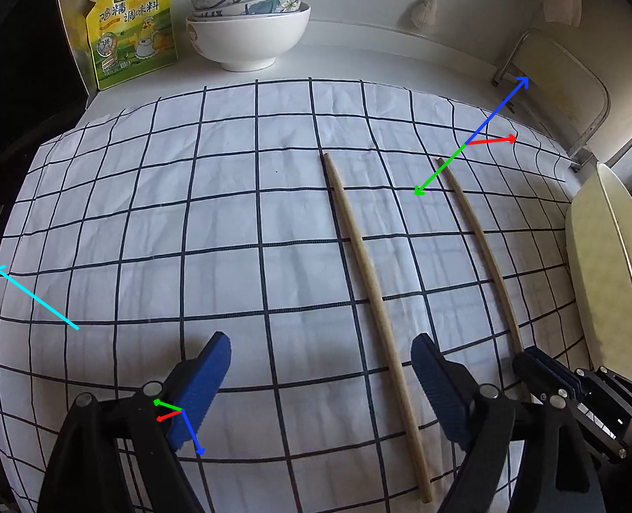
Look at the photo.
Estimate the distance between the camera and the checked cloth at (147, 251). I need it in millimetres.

142mm

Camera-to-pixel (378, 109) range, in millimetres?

209mm

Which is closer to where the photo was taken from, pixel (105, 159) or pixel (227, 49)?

pixel (105, 159)

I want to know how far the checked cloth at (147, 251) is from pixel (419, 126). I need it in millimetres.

243mm

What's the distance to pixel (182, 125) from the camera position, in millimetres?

182mm

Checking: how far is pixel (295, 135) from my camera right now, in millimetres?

191mm

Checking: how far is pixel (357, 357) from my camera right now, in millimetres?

131mm

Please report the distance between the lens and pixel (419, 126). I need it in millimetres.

215mm

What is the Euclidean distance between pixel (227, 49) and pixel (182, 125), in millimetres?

97mm

